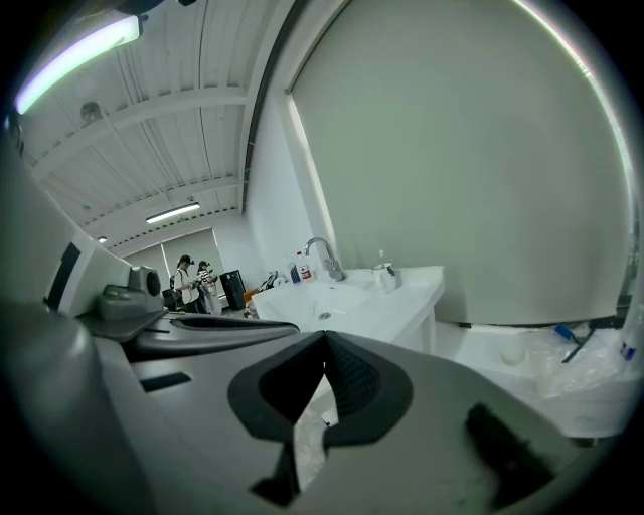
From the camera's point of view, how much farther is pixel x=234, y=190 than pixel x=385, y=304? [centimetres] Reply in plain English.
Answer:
Around 280.9 centimeters deeper.
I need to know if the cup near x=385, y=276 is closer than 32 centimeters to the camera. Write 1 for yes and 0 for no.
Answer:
0
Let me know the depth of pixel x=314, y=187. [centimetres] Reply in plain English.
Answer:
I'd estimate 109.1 centimeters.
